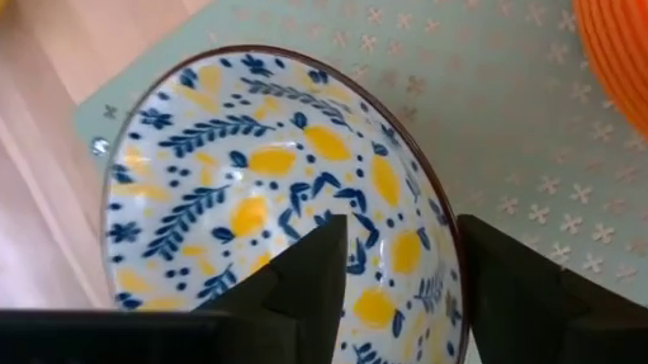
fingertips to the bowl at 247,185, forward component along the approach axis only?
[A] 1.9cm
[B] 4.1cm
B
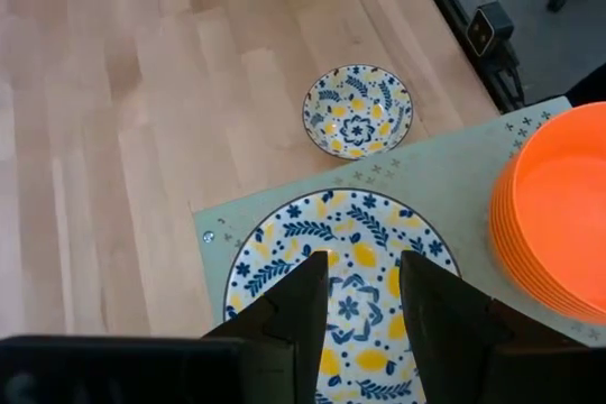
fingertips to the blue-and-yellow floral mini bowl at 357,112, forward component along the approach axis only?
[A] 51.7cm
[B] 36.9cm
B
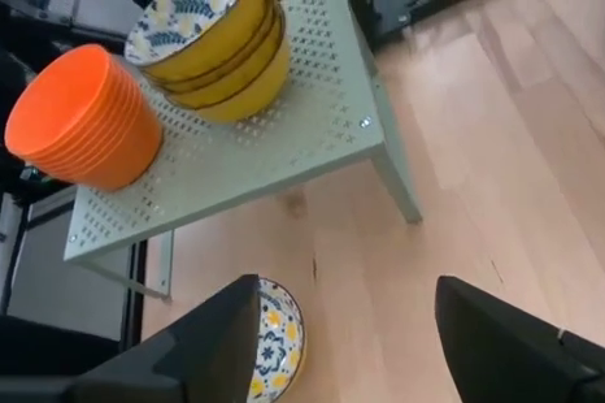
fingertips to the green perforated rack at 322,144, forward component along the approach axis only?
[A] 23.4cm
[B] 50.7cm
A
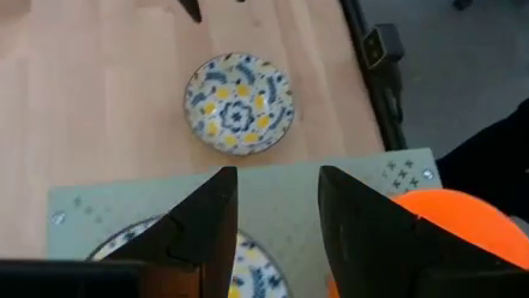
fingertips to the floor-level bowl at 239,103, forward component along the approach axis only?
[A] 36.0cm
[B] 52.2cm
A
